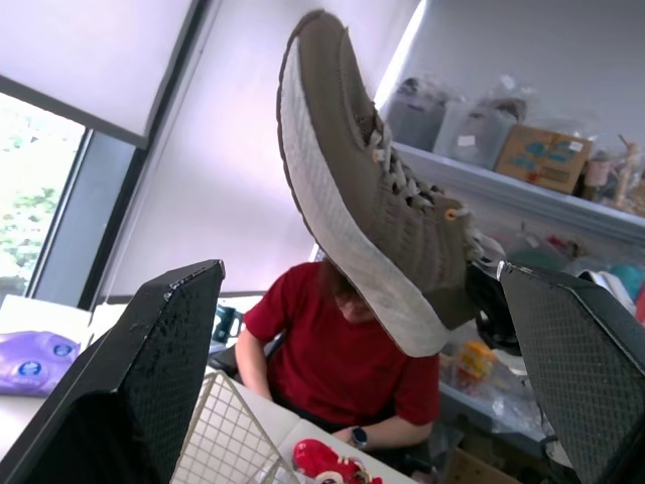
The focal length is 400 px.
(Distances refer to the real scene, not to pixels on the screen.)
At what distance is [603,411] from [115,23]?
3.539 ft

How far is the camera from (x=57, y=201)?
1086 millimetres

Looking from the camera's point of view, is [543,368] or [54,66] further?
[54,66]

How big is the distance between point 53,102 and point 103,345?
963mm

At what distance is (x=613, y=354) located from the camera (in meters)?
0.06

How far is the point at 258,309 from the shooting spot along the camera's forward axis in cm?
114.4

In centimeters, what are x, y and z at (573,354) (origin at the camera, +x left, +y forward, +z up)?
(-4.7, 7.3, -2.1)

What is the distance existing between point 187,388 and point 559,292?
7.7cm

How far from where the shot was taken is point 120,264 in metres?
1.07

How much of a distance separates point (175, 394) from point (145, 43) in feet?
3.53

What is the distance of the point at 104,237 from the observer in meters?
1.04

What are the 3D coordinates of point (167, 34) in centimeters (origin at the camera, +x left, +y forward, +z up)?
(38.7, 97.8, 51.7)

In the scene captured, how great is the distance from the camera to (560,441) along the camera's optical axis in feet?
0.26

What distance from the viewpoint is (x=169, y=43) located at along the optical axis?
3.247ft

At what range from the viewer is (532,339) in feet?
0.29

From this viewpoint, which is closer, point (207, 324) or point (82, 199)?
point (207, 324)

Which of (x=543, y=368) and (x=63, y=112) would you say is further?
(x=63, y=112)
